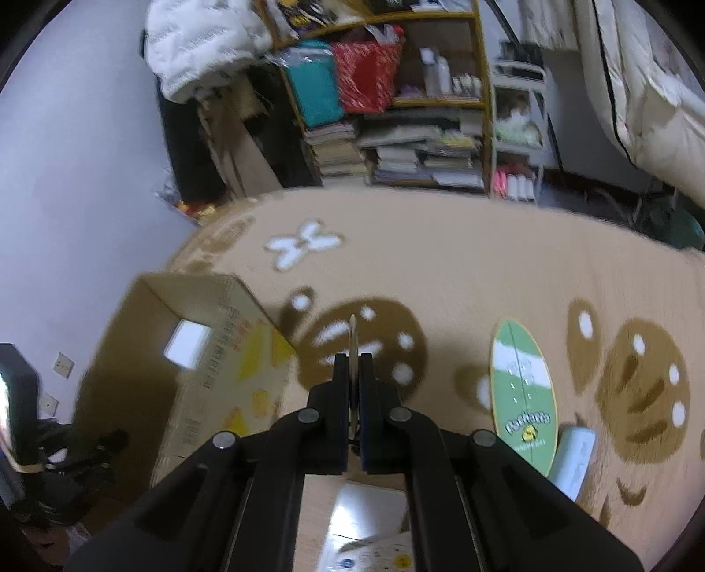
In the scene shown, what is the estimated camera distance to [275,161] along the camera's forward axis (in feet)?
3.337

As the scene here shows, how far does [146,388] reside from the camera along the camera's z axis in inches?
8.32

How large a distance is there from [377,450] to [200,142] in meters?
1.101

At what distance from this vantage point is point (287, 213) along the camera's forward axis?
16.62 inches

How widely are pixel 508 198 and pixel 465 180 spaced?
178 millimetres

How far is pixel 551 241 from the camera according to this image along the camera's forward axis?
0.264m

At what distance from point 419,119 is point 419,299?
88.2 centimetres

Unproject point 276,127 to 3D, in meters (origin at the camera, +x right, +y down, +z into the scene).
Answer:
(-0.322, -0.696, 0.972)

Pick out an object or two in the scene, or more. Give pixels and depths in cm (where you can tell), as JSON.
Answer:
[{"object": "box", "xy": [176, 374], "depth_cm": 25.4}, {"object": "white printed sheet", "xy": [365, 528]}, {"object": "rug", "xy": [462, 264], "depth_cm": 27.2}, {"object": "green surfboard-shaped card", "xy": [521, 395], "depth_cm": 17.2}, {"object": "light blue case", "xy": [572, 457]}]

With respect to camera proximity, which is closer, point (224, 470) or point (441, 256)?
point (224, 470)

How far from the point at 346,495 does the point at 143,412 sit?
0.725 ft

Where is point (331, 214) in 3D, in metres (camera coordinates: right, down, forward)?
(-0.032, -0.113, 0.385)

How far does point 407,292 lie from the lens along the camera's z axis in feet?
0.869

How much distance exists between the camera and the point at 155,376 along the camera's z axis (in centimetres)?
22.6

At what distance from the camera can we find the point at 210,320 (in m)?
0.242

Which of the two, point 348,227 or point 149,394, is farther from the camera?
point 348,227

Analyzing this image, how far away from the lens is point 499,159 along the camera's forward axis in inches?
33.52

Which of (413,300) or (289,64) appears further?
(289,64)
